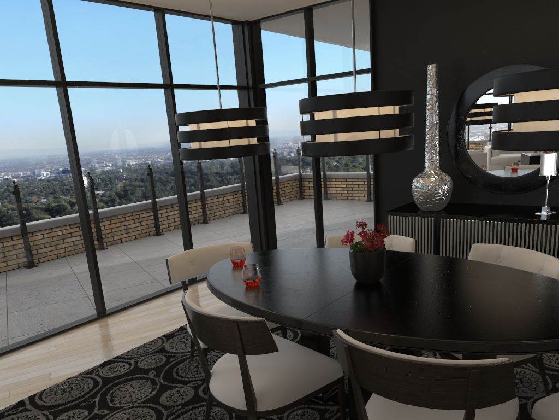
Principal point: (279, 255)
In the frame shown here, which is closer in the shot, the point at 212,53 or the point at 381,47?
the point at 381,47

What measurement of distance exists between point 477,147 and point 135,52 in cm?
322

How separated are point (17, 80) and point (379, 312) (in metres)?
3.28

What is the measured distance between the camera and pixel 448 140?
173 inches

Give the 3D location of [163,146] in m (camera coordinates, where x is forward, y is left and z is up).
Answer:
(4.78, 1.15, 1.08)

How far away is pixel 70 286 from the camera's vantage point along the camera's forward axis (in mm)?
4190

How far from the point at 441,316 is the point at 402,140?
0.78 meters

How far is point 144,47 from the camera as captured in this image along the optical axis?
4505mm

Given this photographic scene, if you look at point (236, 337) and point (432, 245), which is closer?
point (236, 337)

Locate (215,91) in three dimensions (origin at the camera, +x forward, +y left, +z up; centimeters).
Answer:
(523, 69, 179)

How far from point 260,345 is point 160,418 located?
1.07 meters

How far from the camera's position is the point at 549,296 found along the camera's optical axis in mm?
2085

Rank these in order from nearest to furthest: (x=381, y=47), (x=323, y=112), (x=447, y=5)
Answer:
(x=323, y=112)
(x=447, y=5)
(x=381, y=47)

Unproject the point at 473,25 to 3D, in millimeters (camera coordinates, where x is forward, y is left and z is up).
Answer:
(4064, -1632, 1938)

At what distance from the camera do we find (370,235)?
237cm

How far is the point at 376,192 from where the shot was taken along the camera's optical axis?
16.3 ft

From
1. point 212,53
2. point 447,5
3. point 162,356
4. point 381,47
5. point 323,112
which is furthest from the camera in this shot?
point 212,53

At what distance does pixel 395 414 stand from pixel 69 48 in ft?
12.5

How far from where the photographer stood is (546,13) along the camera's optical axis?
147 inches

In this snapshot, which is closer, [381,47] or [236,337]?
[236,337]

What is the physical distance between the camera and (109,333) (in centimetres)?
404

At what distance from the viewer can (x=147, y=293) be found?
190 inches

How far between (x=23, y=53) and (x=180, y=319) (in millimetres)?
2439
